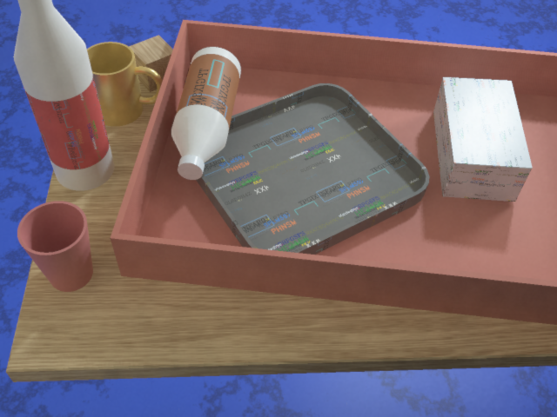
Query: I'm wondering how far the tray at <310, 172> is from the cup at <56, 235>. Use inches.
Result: 12.9 inches.
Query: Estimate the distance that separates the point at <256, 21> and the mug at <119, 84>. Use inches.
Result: 64.9 inches.
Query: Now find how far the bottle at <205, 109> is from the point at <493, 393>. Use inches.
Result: 42.3 inches.
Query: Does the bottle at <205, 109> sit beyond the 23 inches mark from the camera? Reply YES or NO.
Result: YES.
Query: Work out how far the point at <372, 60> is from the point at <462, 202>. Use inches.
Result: 10.3 inches.
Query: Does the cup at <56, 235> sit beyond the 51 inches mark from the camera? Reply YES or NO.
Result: NO.
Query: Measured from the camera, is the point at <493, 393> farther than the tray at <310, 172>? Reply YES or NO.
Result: YES.
